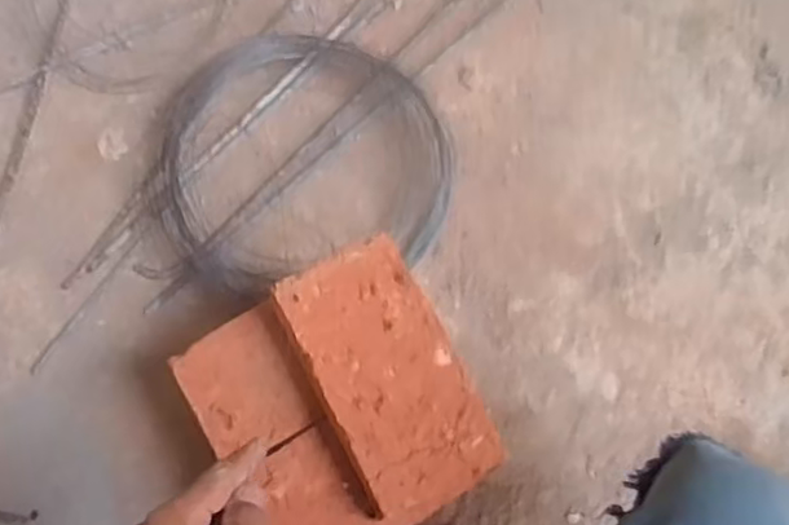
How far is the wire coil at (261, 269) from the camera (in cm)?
84.3
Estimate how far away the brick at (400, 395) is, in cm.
62.6
